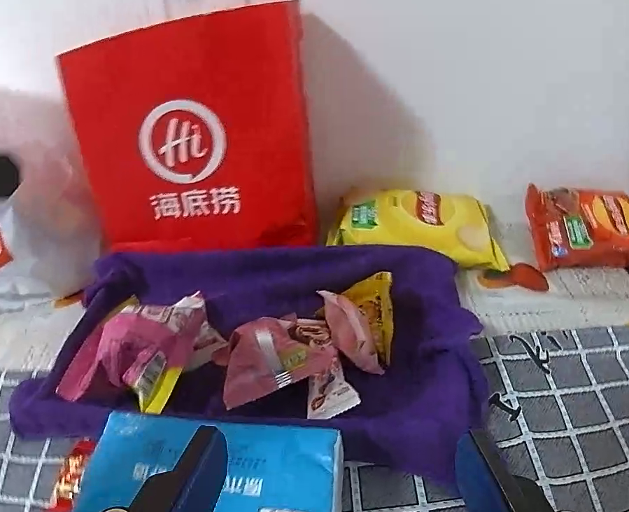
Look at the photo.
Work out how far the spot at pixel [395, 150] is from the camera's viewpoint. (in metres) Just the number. 0.496
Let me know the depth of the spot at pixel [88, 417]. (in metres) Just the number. 0.274
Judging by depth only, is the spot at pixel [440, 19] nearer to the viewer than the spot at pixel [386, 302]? no
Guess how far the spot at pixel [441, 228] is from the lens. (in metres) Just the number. 0.444
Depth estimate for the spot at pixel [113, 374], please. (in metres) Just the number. 0.290
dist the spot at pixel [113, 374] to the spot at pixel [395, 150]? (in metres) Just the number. 0.384
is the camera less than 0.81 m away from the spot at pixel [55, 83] yes
